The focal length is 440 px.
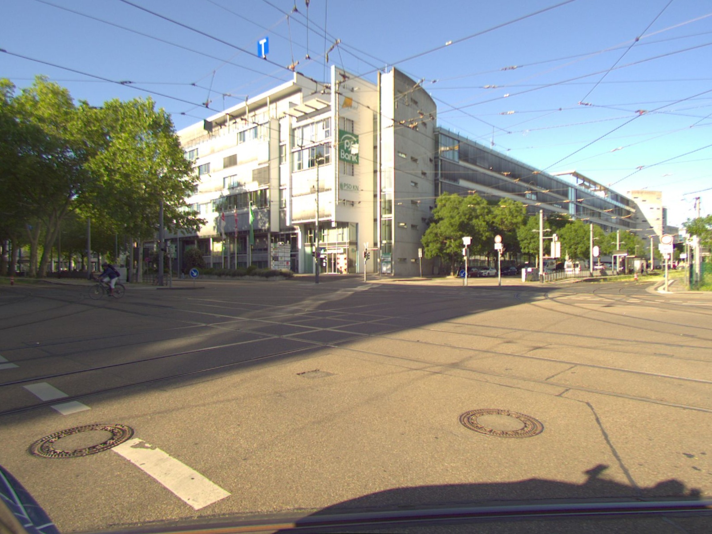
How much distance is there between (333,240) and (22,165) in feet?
109

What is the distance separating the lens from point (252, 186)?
220 ft

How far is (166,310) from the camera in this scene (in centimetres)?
1489

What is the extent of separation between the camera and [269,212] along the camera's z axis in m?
64.4

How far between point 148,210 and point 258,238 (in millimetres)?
30843

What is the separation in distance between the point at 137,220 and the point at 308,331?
31859 millimetres

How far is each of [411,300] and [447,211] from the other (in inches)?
1425

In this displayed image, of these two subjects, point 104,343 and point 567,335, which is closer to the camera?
point 104,343

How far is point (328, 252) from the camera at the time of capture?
61.6 meters

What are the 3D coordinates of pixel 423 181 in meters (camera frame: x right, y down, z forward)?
(9.34, -11.38, 60.89)

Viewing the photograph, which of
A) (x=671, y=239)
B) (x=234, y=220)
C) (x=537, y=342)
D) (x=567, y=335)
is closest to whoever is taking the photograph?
(x=537, y=342)

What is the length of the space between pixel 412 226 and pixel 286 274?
714 inches

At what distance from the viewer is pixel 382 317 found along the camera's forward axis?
12.5 m

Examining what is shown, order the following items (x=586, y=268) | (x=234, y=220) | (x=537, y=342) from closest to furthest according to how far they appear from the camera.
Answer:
(x=537, y=342)
(x=586, y=268)
(x=234, y=220)

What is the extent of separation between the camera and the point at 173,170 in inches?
1529

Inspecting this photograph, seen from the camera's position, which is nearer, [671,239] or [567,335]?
[567,335]

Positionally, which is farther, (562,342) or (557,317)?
(557,317)

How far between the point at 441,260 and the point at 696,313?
168ft

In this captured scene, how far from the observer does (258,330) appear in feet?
33.2

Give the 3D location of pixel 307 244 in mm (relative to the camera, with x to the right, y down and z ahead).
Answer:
(-6683, -3007, 61262)

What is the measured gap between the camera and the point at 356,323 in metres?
11.3

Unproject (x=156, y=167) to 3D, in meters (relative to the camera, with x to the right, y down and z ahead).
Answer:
(-15.86, -7.71, 35.54)

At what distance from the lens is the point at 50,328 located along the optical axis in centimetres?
1055
